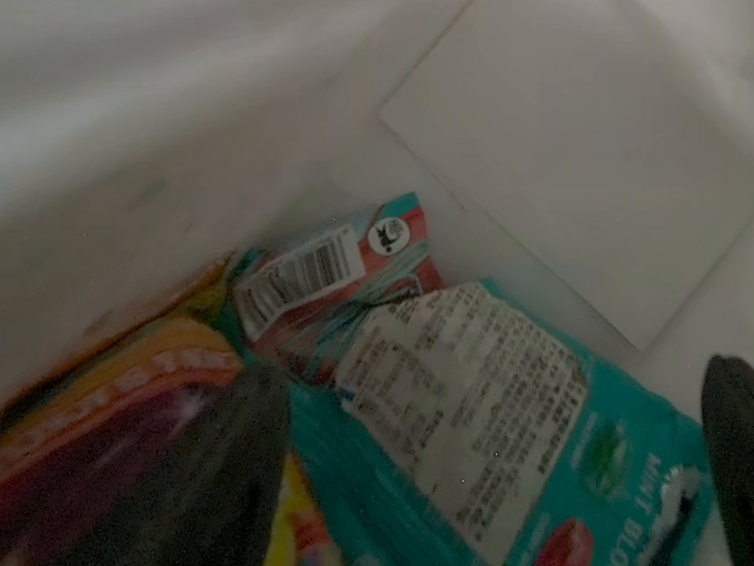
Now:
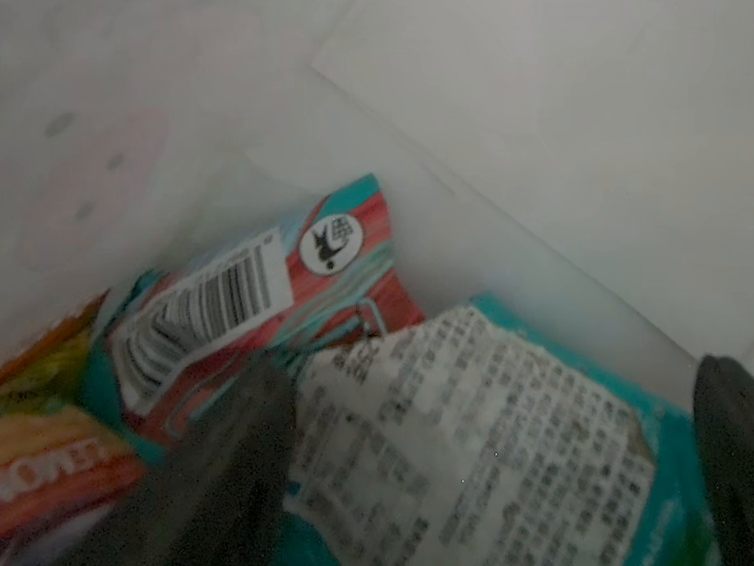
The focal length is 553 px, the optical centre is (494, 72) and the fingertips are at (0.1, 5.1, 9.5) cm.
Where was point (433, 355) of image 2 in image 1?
[453, 309]
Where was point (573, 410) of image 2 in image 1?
[538, 351]
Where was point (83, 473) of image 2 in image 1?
[209, 370]
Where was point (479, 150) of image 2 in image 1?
[486, 182]
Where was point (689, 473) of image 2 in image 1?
[611, 398]
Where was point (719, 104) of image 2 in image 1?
[649, 167]
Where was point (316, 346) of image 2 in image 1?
[379, 302]
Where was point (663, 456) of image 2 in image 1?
[594, 385]
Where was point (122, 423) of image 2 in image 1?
[243, 343]
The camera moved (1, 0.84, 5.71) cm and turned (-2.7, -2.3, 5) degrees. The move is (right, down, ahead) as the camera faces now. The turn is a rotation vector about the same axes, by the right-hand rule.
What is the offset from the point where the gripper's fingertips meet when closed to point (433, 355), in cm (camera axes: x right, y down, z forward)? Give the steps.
Same point in image 1: (453, 309)
Lens distortion: small
Corrected for the turn = (453, 309) rotated by (2.7, 2.3, -5) degrees = (495, 280)
Shift in y = 280 - 355 = -75 px
Pixels from centre = 280 - 72 = 208 px
Depth = (focal length · move down - pixels from centre · move ahead) / shift = (553 · 0.84 - 208 · 5.71) / (-75) = (464.52 - 1187.68) / (-75) = -723.16 / (-75) = 9.6 cm
Right of the camera ≈ -1.1 cm
Down from the camera ≈ 4.6 cm
From the fingertips = (right, down, depth) - fingertips = (-1.1, 4.6, 9.6) - (0.1, 5.1, 9.5) = (-1.2, -0.5, 0.1) cm
Would closing now pinch that exact spot? yes
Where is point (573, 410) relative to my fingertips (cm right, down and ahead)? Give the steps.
Same point in image 1: (538, 351)
Lens distortion: small
Corrected for the turn = (538, 351) rotated by (2.7, 2.3, -5) degrees = (582, 315)
Shift in y = 315 - 410 = -95 px
Pixels from centre = 315 - 72 = 243 px
Depth = (focal length · move down - pixels from centre · move ahead) / shift = (553 · 0.84 - 243 · 5.71) / (-95) = (464.52 - 1387.53) / (-95) = -923.01 / (-95) = 9.7 cm
Right of the camera ≈ 1.4 cm
Down from the camera ≈ 5.6 cm
From the fingertips = (right, down, depth) - fingertips = (1.4, 5.6, 9.7) - (0.1, 5.1, 9.5) = (1.3, 0.5, 0.2) cm
Would closing now pinch that exact spot? yes
